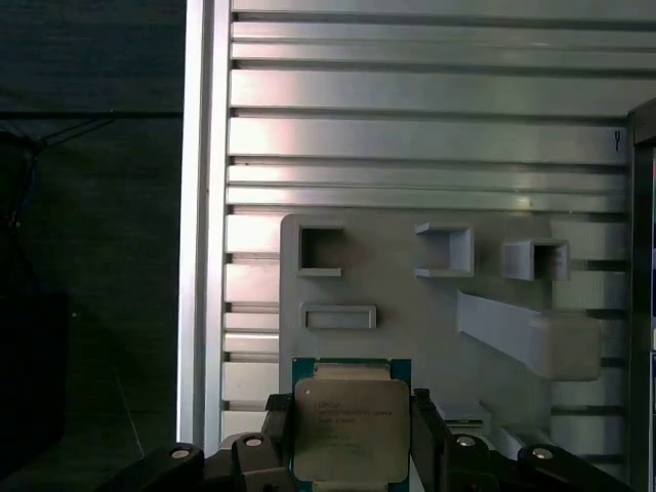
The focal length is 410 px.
Where along the depth axis is the surface at x=32, y=474, counting from the camera, in inches? Answer: 45.9 inches.
Depth reading at the surface at x=585, y=56, in inches? Answer: 13.1 inches.
the depth at the surface at x=619, y=411, in inches? Answer: 13.0 inches.
